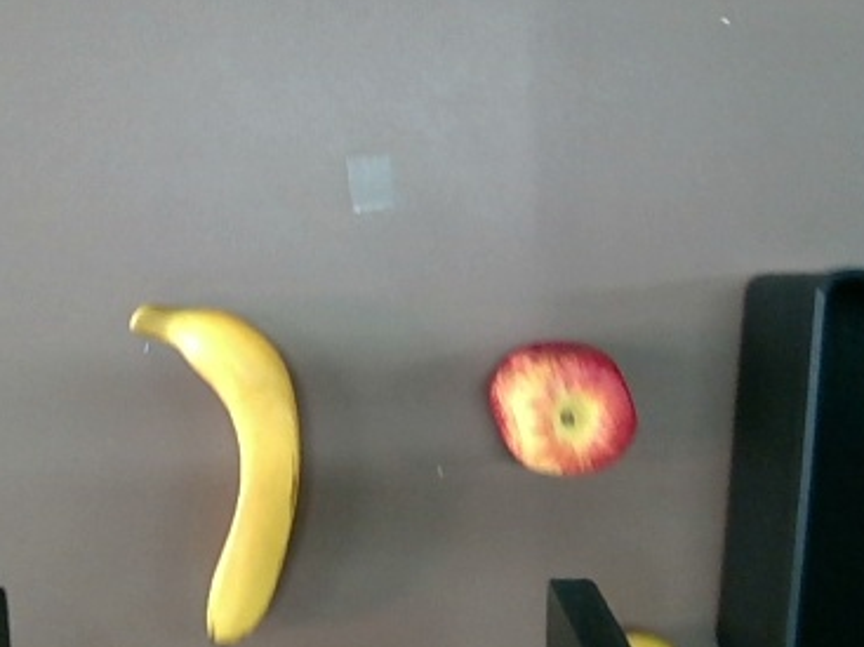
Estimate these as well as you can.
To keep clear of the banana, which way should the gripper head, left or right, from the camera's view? right
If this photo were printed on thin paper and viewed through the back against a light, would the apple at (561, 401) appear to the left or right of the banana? left
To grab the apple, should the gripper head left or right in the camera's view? right
